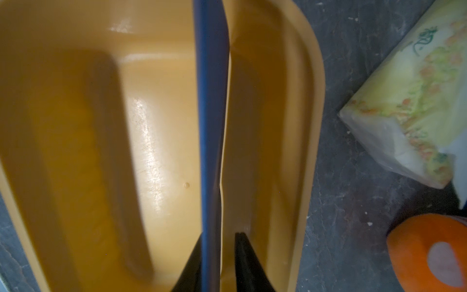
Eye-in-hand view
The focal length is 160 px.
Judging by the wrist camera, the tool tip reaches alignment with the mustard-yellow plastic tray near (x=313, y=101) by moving up.
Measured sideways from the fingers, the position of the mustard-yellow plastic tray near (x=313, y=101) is 43 millimetres right.
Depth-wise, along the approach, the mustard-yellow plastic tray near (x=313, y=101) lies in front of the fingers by 20 millimetres.
